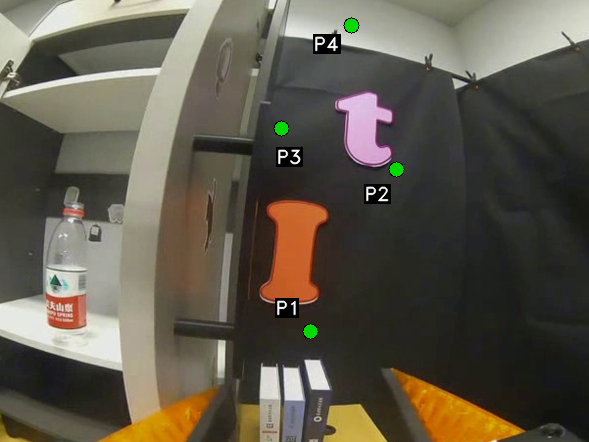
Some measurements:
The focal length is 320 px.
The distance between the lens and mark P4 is 120 cm.
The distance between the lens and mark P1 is 85 cm.
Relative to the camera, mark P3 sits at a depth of 92 cm.
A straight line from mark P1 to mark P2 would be 63 cm long.
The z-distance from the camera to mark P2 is 96 cm.
